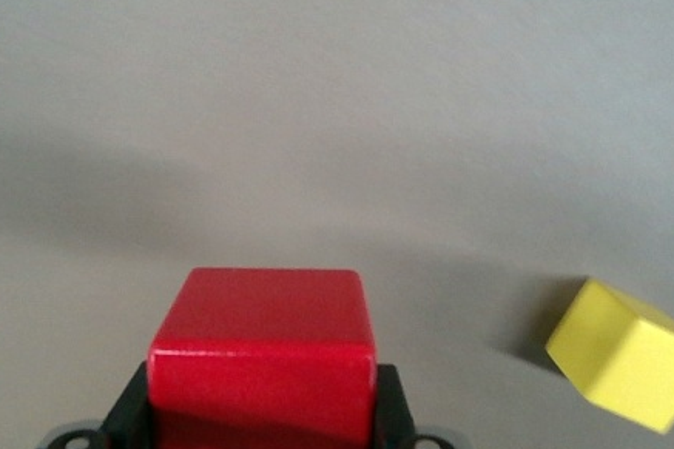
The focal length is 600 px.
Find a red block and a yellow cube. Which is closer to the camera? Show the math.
Red block: at (261, 352), depth ~ 12.9 cm
Yellow cube: at (625, 355), depth ~ 28.8 cm
Compare the depths: 12.9 < 28.8
Closer: red block
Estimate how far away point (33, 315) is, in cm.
32.6
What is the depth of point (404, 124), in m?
0.30
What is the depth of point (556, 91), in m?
0.30
